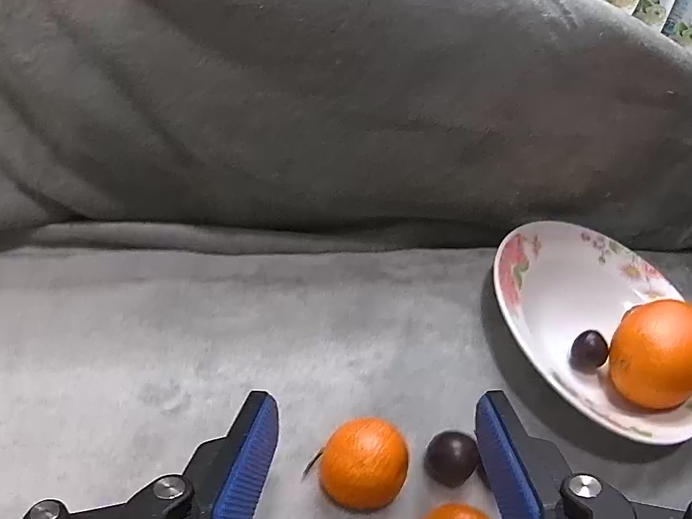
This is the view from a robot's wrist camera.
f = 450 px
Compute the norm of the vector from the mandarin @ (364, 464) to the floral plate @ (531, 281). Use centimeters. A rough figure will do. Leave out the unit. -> 18
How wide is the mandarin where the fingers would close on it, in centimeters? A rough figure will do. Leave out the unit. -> 4
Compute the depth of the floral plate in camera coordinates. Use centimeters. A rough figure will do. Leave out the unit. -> 28
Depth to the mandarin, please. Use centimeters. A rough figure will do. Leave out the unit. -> 15
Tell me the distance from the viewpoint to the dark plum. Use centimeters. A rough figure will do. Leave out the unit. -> 24
